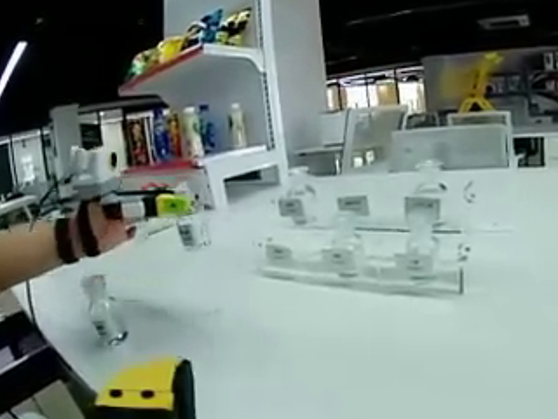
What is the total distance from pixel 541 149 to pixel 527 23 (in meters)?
3.786

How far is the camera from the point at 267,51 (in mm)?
1368

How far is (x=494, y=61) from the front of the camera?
87.61 inches

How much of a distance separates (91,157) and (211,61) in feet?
2.973

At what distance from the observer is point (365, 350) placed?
0.354m

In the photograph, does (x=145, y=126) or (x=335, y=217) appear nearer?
(x=335, y=217)

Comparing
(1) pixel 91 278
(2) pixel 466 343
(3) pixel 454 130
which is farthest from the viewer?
(3) pixel 454 130

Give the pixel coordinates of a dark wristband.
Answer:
[65,240]

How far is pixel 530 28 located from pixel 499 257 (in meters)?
5.836

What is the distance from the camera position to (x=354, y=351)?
0.355 m

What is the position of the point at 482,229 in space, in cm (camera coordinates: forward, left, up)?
(59.2, -36.4, -4.0)

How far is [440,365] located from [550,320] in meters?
0.135

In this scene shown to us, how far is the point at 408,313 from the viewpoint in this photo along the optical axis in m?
0.399

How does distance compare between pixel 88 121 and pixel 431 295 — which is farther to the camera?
pixel 88 121

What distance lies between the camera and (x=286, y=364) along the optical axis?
1.182 feet

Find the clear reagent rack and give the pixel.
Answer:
(363, 264)

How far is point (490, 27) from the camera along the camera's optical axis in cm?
452.8

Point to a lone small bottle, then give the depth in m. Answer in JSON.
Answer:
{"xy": [102, 309], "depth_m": 0.448}

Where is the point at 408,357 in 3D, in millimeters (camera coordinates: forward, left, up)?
(323, -119, -146)

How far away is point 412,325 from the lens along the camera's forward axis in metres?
0.373
